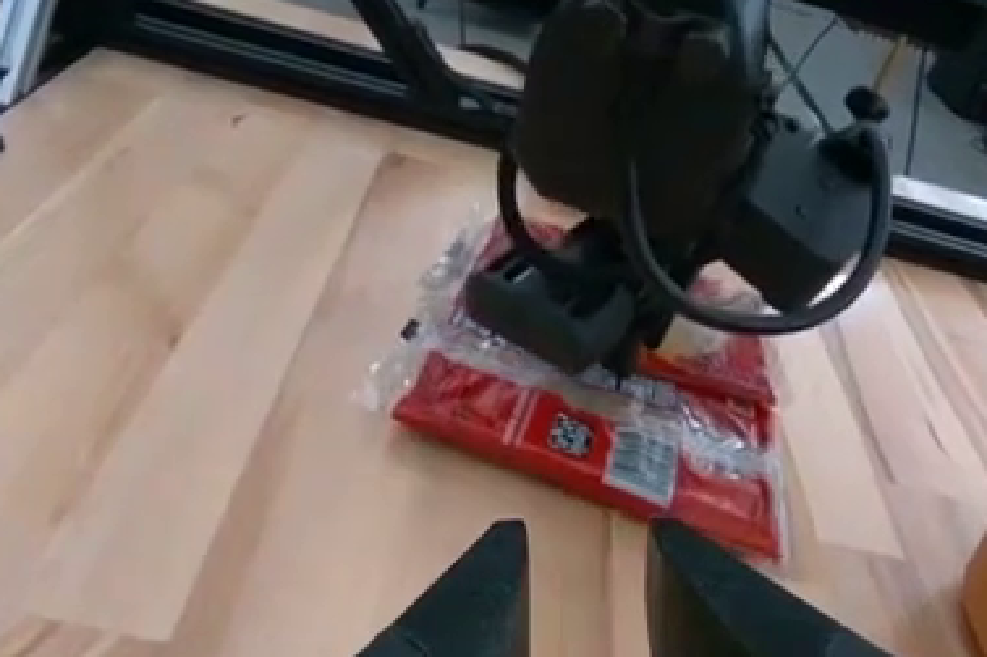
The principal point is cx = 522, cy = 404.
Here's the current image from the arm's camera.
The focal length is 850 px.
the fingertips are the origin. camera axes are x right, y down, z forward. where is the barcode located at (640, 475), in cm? (3.7, 1.0, 23.0)
